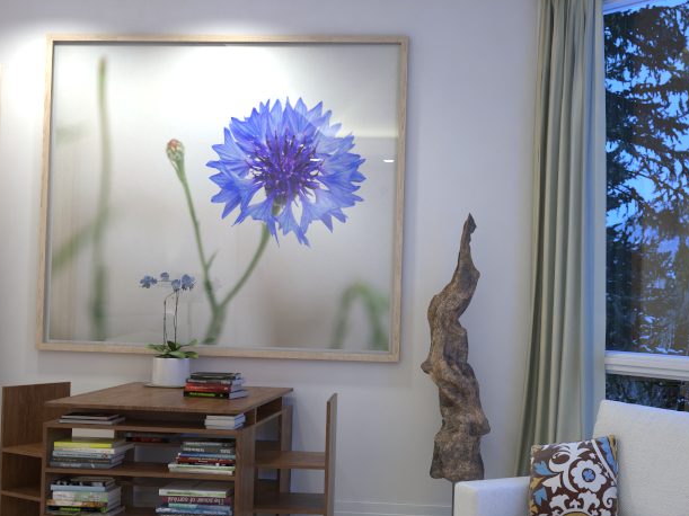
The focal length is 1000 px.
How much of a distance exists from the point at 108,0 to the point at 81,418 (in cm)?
204

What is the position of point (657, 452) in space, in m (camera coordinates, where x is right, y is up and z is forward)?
(0.92, -0.57, 2.88)

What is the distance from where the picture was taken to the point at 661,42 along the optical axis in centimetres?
398

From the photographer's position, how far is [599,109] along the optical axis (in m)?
4.08

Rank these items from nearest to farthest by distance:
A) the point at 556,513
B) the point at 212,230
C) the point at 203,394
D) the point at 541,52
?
1. the point at 556,513
2. the point at 203,394
3. the point at 541,52
4. the point at 212,230

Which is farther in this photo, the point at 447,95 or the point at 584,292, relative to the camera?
the point at 447,95

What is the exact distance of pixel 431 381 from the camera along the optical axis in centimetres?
443

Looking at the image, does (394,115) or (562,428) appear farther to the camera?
(394,115)

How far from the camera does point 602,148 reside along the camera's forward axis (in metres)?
4.08

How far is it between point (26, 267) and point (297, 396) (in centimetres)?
140

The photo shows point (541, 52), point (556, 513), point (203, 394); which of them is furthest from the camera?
point (541, 52)

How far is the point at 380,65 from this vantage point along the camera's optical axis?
14.8 ft

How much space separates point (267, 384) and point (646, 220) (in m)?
1.82

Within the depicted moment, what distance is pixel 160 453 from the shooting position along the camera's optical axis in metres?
4.61

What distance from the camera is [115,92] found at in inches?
185

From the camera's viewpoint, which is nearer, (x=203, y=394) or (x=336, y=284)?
(x=203, y=394)

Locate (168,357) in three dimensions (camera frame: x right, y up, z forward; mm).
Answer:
(-765, -437, 4421)

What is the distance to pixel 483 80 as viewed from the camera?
445cm

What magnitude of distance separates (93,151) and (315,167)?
1.04 meters

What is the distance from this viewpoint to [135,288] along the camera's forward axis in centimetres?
465

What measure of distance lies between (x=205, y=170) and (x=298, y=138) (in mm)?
452

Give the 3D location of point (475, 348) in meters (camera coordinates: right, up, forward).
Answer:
(0.58, -0.40, 4.40)

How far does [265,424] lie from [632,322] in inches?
66.6
